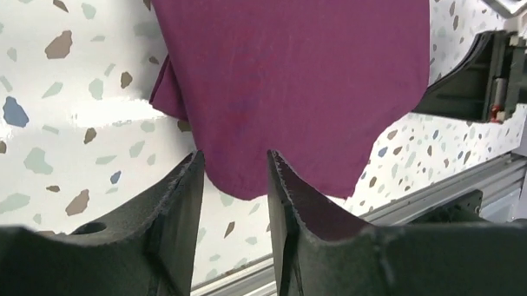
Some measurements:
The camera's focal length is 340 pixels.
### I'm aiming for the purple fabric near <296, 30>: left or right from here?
Right

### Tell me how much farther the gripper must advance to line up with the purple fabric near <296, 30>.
Approximately 0.133 m

